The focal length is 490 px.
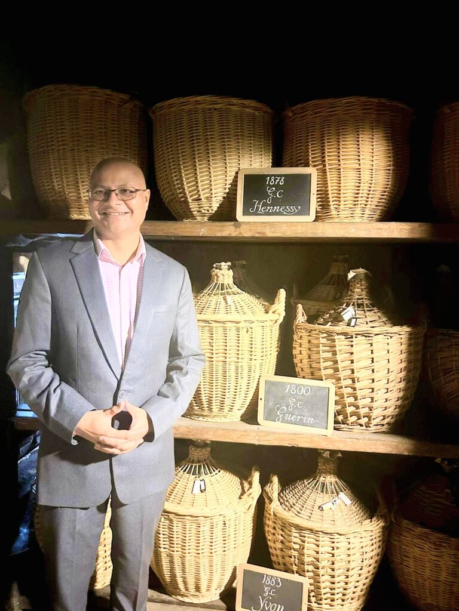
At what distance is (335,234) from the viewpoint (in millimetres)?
1351

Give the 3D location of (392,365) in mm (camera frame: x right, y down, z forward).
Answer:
(457, 169, 1375)

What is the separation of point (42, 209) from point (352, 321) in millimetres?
1109

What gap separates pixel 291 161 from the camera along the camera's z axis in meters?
1.43

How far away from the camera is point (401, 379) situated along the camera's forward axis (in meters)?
1.40

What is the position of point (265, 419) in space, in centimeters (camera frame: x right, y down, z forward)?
(11, 33, 143)

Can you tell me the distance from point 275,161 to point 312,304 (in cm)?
53

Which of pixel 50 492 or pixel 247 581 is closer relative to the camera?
pixel 50 492

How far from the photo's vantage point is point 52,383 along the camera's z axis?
3.74 ft

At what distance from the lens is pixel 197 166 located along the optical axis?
1.39 m

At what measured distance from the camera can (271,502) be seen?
1.49 metres

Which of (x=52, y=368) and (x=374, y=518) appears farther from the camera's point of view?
(x=374, y=518)

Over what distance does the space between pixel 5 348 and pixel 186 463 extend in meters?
0.67

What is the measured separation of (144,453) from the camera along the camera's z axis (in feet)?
3.99

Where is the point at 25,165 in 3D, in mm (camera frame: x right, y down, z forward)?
(-680, -469, 1637)

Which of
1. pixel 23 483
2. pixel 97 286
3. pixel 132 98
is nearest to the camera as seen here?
pixel 97 286

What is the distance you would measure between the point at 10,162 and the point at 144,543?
1234 millimetres

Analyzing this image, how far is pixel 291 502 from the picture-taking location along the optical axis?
1478mm

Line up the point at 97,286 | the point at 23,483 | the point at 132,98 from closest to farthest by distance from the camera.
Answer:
the point at 97,286 → the point at 132,98 → the point at 23,483

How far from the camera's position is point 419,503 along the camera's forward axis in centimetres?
148

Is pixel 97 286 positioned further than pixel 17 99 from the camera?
No

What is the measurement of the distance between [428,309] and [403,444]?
42cm

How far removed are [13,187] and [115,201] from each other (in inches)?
25.8
